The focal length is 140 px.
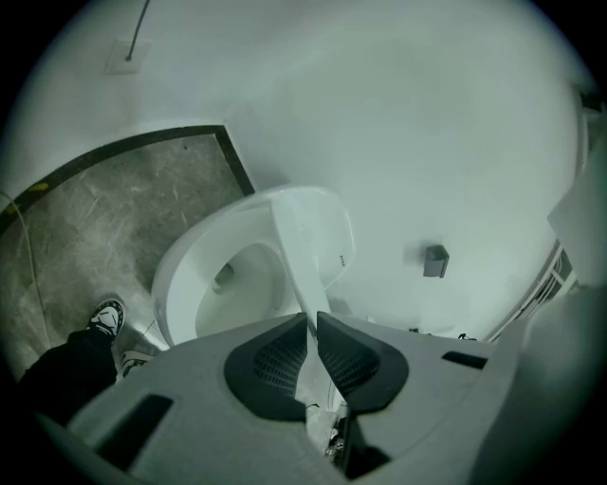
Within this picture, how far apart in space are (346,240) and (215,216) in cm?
41.5

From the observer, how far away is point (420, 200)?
0.580 m

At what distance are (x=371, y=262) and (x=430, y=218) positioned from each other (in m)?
0.434

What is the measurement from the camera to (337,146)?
0.563 meters

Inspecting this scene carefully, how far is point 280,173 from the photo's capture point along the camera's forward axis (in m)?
0.709

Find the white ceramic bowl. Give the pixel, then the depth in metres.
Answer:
(181, 279), 0.180 metres

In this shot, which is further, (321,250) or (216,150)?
(216,150)

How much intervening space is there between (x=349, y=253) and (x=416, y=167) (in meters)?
0.501

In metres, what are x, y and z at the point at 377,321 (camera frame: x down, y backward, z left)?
(0.785, -1.249, -0.695)

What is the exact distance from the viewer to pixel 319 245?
1.733ft

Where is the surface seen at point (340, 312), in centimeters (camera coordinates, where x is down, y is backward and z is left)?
(67.5, -130.6, -31.0)

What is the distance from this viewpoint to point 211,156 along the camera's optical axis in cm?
63.2

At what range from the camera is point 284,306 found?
1.336 ft

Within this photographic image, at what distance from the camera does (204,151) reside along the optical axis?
592 mm

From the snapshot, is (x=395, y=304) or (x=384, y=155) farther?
(x=395, y=304)

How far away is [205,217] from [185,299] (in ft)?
1.831

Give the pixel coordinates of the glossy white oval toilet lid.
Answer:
(295,248)

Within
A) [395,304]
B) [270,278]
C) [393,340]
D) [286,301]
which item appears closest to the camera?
[393,340]

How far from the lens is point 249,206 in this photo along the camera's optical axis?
0.337m
